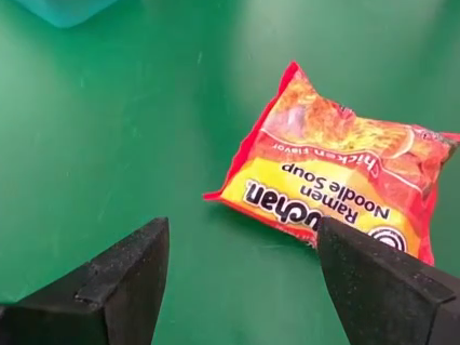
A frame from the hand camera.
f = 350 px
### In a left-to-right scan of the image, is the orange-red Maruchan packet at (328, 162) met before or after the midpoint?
after

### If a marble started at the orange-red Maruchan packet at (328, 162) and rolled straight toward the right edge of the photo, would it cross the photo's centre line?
no

